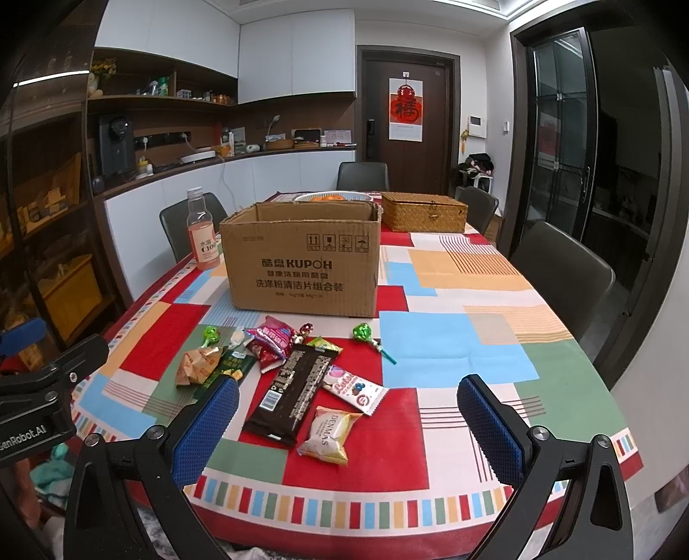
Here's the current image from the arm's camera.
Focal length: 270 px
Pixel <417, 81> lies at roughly 187.9 centimetres from the camera.
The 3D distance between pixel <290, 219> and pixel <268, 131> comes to 220.7 centimetres.
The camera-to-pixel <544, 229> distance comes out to 59.9 centimetres.
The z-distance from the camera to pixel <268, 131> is 204.9 centimetres.
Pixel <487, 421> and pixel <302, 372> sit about 23.0 centimetres from each other.
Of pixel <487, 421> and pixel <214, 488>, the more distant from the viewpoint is pixel <214, 488>.
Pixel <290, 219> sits 46.9 centimetres from the camera.
